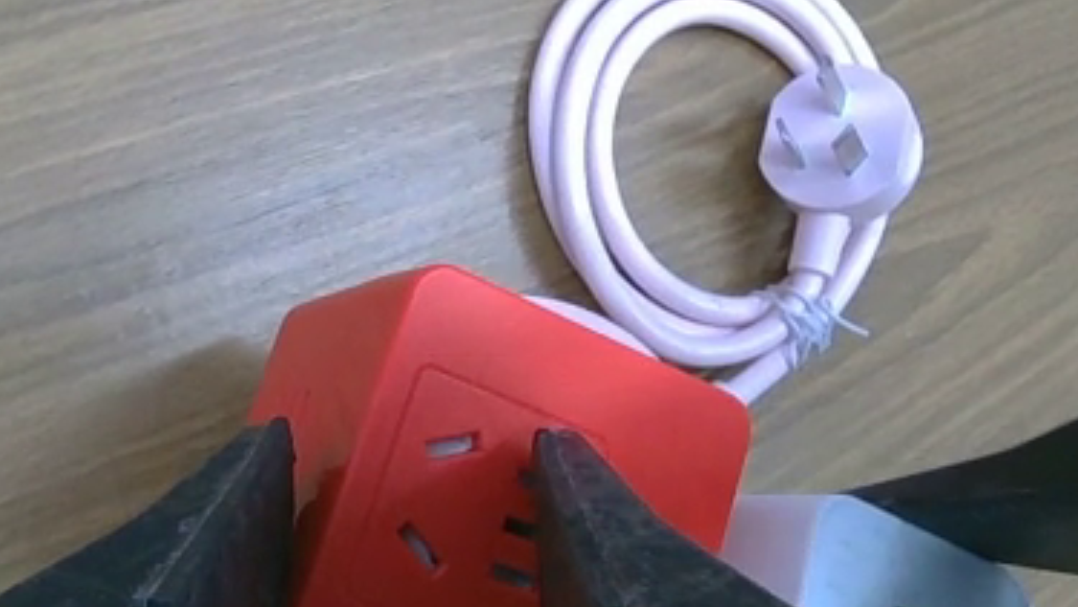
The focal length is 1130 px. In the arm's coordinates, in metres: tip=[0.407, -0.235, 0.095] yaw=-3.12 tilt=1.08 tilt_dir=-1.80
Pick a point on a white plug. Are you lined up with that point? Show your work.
White plug: pixel (840, 139)
Spot straight below the gripper: (412, 449)
Offset right in the image ~ 0.128 m
Offset up in the image ~ 0.073 m
Image right, in the arm's axes = (cos(yaw), sin(yaw)) = (cos(-3.12), sin(-3.12)) = (-1.000, -0.022)
Image up, in the arm's axes = (-sin(yaw), cos(yaw)) = (0.022, -1.000)
Move = offset right * image right + offset up * image up = 0.128 * (-1.000, -0.022) + 0.073 * (0.022, -1.000) = (-0.126, -0.076) m
New position = tip + move = (0.407, -0.235) + (-0.126, -0.076) = (0.281, -0.311) m
Length of the move = sqrt((-0.126)**2 + (-0.076)**2) = 0.147 m
Lined up (within 0.02 m)? 0.147 >= 0.02, so no
